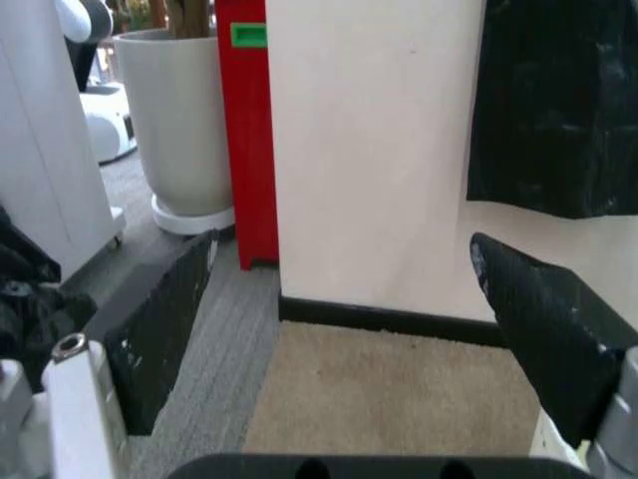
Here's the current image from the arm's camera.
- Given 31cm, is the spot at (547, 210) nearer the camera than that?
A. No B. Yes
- A. No
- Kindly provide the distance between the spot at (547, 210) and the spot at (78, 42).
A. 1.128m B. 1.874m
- B. 1.874m
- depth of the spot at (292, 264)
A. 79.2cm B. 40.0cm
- A. 79.2cm
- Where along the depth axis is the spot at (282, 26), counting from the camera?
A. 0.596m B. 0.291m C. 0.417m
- A. 0.596m
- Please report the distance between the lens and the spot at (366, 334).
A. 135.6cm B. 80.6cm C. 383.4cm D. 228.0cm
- B. 80.6cm
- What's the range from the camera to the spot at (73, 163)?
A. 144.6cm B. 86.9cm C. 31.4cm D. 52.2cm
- B. 86.9cm
